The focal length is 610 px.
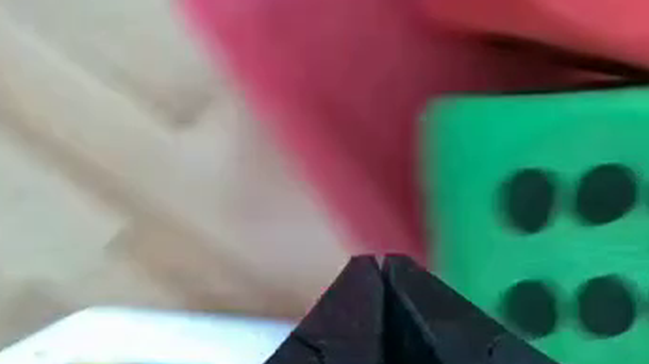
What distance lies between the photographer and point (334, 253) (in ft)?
0.799

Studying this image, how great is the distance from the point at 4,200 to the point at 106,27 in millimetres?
82

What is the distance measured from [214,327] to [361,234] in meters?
0.067

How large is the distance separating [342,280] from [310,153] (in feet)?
0.480

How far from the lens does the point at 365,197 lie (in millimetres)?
239

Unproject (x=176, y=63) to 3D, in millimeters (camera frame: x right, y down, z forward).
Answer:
(-56, -45, 235)

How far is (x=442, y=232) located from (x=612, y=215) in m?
0.043

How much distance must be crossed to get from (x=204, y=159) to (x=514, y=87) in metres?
0.121

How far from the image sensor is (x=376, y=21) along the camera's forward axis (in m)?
0.228

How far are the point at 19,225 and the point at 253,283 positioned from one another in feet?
0.321

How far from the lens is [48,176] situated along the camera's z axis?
0.246 metres

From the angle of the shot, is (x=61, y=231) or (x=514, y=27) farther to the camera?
(x=61, y=231)

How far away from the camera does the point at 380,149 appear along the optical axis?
0.236 meters

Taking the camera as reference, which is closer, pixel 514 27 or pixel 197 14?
pixel 514 27

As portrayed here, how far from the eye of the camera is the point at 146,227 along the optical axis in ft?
0.809

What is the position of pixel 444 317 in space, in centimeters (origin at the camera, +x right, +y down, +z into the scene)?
(1.5, 1.8, 7.9)

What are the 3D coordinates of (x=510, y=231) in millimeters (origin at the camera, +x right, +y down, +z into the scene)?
(48, 13, 158)

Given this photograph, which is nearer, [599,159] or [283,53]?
[599,159]

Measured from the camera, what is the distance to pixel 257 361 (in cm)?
20.2

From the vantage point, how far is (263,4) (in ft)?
0.754

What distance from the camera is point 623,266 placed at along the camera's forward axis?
15.5cm
